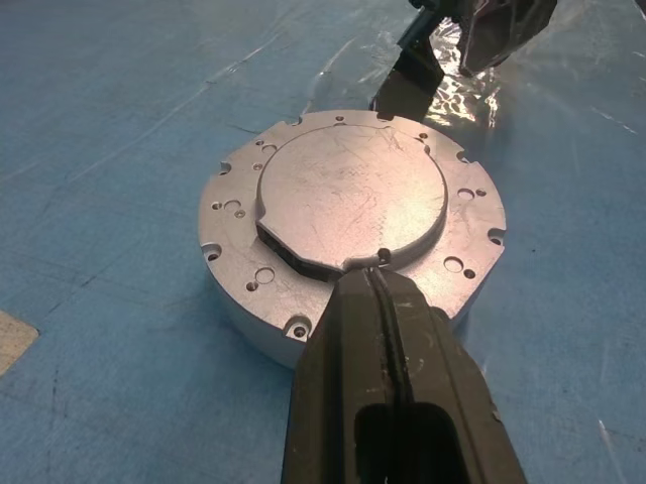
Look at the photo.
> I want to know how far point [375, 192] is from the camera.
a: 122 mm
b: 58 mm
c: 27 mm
a
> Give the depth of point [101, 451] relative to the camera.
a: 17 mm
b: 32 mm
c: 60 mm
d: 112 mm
d
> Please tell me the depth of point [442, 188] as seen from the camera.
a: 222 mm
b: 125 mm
b
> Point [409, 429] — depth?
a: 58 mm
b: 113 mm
a
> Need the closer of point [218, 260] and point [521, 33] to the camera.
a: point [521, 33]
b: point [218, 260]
b
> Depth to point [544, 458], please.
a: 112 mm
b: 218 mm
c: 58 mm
a
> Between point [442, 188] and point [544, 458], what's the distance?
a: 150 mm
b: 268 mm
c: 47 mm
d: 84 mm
d
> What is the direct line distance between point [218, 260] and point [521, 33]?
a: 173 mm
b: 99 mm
a
